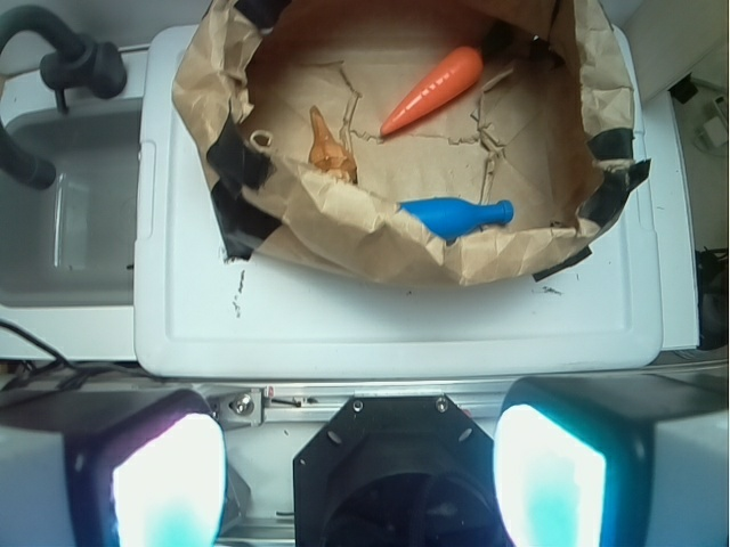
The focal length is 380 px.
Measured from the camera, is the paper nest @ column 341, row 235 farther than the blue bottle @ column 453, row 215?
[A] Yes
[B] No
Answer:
[B] No
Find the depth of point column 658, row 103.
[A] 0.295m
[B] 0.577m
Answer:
[A] 0.295m
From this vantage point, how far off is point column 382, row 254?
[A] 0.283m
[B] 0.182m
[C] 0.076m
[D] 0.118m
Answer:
[B] 0.182m
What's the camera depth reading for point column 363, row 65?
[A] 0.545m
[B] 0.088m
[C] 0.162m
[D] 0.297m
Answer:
[D] 0.297m
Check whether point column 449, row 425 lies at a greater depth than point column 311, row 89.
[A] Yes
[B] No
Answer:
[B] No
